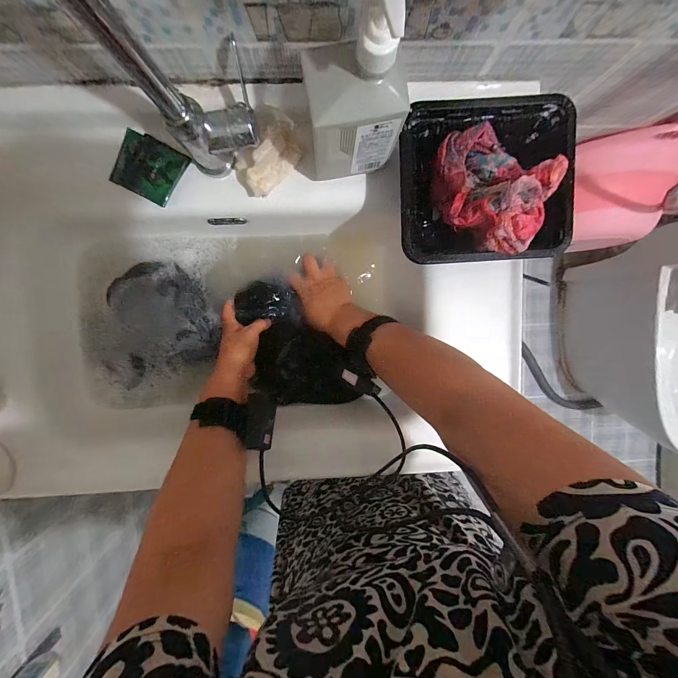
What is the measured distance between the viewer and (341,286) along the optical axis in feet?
1.541

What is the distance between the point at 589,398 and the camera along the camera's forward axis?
1.176 m

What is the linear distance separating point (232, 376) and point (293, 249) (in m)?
0.216

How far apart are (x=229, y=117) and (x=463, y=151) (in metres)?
0.254

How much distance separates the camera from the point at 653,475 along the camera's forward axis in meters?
1.233

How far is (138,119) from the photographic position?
1.179 ft

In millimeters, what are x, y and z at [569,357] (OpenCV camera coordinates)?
(935, 73, 1217)

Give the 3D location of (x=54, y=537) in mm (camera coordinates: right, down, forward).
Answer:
(-546, 379, 575)

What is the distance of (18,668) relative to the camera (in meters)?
0.507

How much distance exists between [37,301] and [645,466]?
1.951 m

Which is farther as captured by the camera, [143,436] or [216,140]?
[143,436]

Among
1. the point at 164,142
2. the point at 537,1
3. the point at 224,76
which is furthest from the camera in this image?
the point at 164,142

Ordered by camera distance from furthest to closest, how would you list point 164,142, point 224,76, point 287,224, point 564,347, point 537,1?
point 564,347 > point 287,224 > point 164,142 > point 224,76 > point 537,1

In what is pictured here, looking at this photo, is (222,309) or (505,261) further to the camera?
(222,309)

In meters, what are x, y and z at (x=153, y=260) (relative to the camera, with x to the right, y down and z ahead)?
(-0.286, -0.120, 0.462)

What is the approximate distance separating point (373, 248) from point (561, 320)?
3.726 feet

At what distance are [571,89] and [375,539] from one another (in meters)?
0.645

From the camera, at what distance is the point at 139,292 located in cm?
47.0

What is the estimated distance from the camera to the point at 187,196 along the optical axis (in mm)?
444

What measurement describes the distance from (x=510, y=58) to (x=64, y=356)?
27.47 inches

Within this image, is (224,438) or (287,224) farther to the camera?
(287,224)

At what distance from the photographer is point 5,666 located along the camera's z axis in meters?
0.488

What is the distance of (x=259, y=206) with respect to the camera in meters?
0.448
